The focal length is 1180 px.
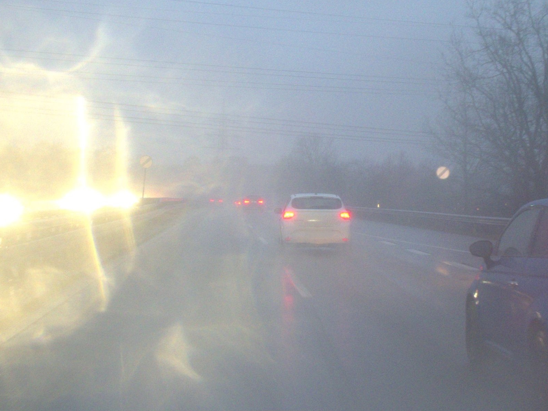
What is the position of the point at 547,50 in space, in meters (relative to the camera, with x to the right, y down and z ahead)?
(6.25, -3.50, 27.00)

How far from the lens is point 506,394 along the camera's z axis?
272 inches

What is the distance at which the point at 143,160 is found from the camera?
175 feet

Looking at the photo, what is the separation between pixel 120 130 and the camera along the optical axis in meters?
53.3

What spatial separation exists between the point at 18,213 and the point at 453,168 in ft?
75.1

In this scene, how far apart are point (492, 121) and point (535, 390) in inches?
1888

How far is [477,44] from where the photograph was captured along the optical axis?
53.7 m

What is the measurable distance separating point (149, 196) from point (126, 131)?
3.08 m

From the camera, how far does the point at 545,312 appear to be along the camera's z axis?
6.99 metres

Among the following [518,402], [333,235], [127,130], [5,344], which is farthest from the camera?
[127,130]

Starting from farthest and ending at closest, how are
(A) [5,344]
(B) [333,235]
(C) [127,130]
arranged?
1. (C) [127,130]
2. (B) [333,235]
3. (A) [5,344]

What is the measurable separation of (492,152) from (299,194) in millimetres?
28285

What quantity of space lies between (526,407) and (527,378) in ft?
0.53

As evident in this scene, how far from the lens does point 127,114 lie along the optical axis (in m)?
53.0

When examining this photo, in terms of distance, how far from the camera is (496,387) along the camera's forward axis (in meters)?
6.87

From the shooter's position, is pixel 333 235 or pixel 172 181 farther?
pixel 172 181

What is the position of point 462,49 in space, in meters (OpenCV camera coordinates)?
(8.53, -7.02, 53.62)

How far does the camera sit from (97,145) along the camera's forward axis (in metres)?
52.8

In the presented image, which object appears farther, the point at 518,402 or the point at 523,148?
the point at 523,148

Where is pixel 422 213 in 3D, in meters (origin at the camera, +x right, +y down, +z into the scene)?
(6.83, 0.37, 54.47)

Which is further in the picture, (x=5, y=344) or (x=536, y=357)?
(x=5, y=344)

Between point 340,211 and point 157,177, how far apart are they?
27.2 meters

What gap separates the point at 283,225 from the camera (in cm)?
2729
